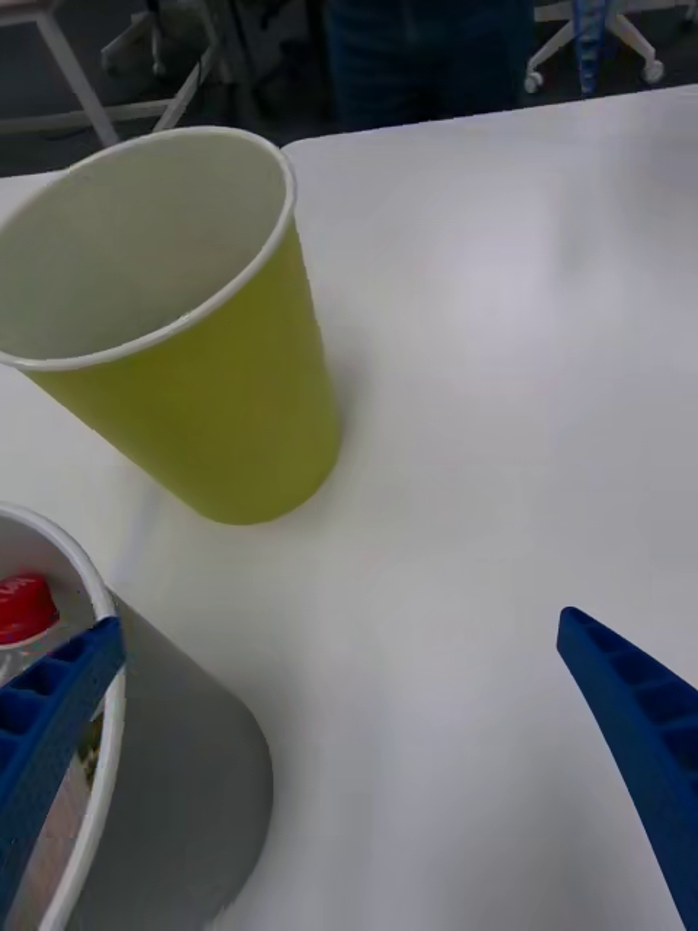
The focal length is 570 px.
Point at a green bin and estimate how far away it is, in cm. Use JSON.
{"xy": [217, 392], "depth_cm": 32.1}
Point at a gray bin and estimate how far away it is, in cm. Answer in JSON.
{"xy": [173, 771], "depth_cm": 23.4}
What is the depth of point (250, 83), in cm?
271.7
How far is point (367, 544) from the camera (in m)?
0.44
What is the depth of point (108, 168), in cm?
38.8
